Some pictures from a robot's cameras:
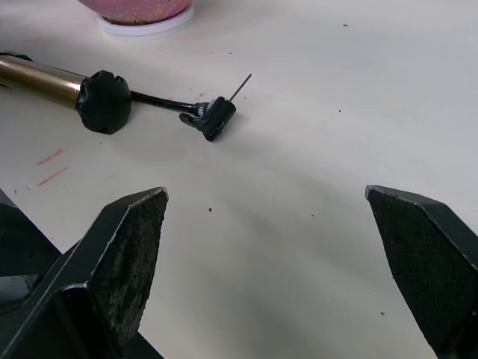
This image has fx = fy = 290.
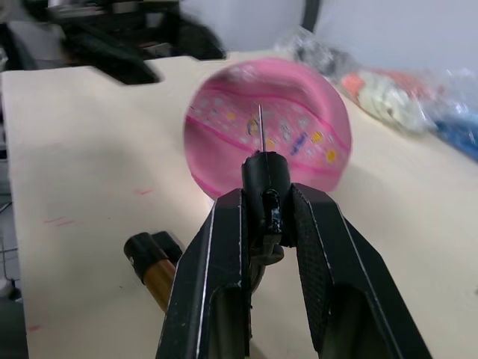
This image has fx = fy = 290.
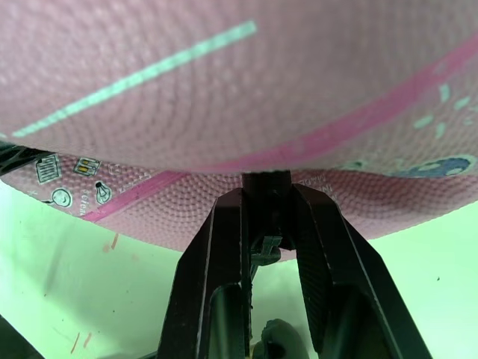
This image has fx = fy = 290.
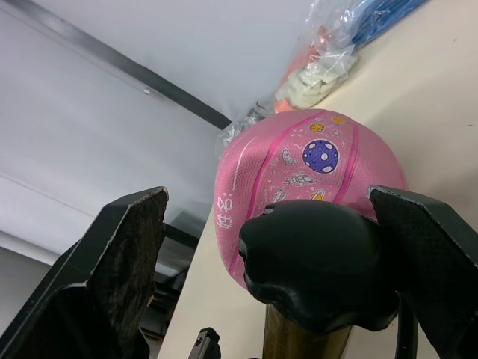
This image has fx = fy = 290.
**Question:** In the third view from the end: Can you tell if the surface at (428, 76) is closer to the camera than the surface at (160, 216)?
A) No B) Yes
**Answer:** A)

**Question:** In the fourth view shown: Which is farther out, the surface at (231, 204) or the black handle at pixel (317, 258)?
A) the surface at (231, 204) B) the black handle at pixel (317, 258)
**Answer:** A)

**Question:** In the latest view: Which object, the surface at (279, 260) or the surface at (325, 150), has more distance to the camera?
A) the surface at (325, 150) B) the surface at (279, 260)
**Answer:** A)

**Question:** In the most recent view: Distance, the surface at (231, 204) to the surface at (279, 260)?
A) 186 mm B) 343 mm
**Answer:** A)

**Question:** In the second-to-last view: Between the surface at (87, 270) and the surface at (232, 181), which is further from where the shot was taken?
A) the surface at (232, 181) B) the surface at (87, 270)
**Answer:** B)

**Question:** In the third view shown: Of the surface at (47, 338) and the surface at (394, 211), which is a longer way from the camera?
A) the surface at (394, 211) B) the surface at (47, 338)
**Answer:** B)

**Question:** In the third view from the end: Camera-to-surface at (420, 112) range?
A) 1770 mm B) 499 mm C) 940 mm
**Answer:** B)

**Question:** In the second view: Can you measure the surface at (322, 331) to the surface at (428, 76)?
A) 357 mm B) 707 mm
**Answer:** B)

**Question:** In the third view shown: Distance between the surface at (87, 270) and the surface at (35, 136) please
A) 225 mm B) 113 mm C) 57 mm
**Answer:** A)

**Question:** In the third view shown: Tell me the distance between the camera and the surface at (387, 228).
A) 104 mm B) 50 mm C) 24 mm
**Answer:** A)

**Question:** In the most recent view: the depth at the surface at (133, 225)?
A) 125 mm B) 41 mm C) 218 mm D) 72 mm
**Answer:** D)

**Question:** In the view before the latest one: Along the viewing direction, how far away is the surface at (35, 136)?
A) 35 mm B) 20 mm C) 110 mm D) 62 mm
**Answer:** D)

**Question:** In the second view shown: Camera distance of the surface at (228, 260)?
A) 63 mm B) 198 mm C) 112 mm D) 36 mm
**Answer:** A)

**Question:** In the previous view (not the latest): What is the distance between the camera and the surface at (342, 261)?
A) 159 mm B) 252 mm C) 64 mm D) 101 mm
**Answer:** C)

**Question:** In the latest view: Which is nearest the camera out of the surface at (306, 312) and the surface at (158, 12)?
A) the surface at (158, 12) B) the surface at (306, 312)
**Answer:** B)

